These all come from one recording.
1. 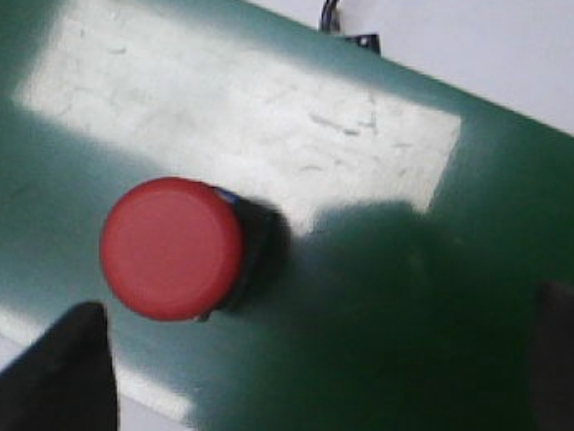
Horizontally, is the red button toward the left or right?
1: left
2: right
1
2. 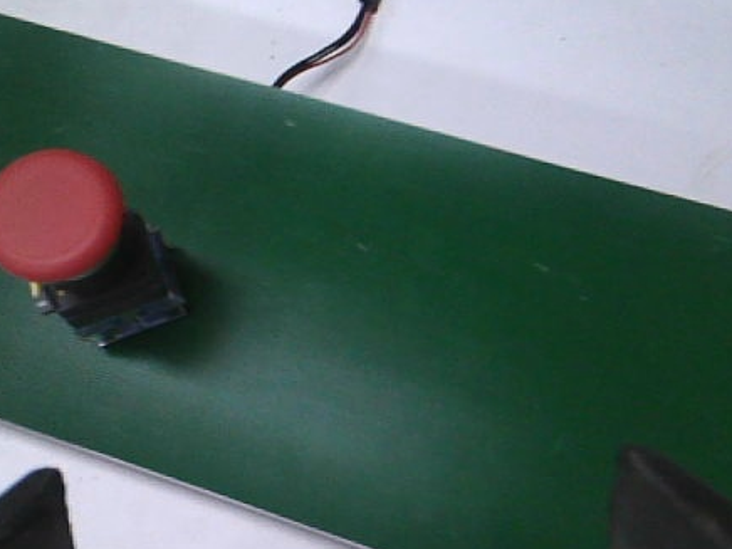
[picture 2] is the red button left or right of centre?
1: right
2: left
2
